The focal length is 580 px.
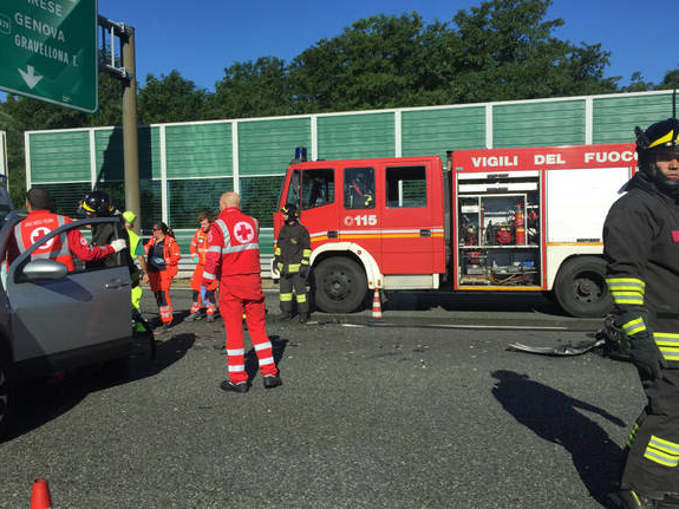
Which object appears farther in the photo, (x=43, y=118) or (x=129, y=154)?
(x=43, y=118)

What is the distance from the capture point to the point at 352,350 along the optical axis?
7.09 meters

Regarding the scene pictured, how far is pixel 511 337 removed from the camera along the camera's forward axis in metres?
7.89

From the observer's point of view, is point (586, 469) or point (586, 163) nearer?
point (586, 469)

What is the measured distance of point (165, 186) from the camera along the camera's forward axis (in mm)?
17874

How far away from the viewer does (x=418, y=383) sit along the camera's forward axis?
18.3 feet

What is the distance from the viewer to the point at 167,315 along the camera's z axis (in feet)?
28.4

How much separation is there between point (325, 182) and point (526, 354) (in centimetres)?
465

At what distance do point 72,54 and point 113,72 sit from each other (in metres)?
1.30

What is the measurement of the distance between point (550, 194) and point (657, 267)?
21.9 ft

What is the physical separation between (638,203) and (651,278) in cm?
37

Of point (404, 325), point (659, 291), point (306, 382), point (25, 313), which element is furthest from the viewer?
point (404, 325)

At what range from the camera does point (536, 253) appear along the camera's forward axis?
30.8 feet

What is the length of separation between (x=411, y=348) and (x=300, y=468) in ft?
12.1

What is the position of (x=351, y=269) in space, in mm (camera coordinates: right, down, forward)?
(197, 256, 9704)

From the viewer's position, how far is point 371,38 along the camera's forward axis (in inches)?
1544

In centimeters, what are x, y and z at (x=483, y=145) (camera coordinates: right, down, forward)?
(390, -294, 1575)

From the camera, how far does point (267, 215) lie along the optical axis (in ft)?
56.8

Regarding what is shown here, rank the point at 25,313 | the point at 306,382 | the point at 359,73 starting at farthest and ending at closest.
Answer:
the point at 359,73 → the point at 306,382 → the point at 25,313

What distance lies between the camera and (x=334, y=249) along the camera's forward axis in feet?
31.8

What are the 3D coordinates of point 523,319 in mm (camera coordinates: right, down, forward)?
(2805, 989, 8868)

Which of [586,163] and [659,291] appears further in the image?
[586,163]

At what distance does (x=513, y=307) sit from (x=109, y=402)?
7.74 meters
